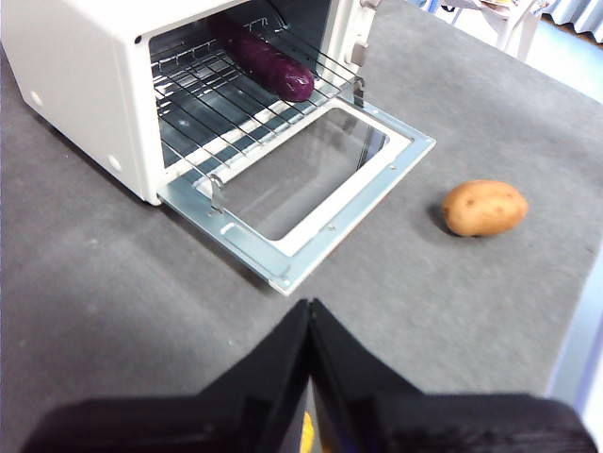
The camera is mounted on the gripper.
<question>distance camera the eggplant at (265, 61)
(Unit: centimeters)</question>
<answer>Around 49.9 centimeters.</answer>
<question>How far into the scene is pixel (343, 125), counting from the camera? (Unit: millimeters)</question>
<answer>It's about 588 millimeters away.</answer>
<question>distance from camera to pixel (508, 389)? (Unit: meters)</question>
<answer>Its depth is about 0.391 meters.</answer>
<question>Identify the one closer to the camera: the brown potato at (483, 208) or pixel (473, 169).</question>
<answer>The nearer one is the brown potato at (483, 208).</answer>
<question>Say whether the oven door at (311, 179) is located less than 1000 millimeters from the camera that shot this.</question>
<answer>Yes</answer>
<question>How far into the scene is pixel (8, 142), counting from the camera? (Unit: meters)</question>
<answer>0.466 meters.</answer>
